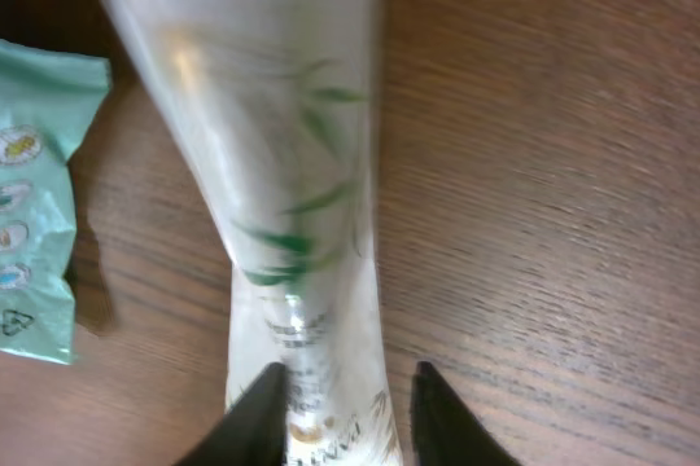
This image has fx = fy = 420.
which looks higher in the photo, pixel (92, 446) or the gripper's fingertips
The gripper's fingertips
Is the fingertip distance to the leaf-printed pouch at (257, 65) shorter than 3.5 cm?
No
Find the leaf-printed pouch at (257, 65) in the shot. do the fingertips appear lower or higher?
Lower
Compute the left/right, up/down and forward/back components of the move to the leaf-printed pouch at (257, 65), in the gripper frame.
Left 2.0 cm, up 6.6 cm, forward 3.1 cm
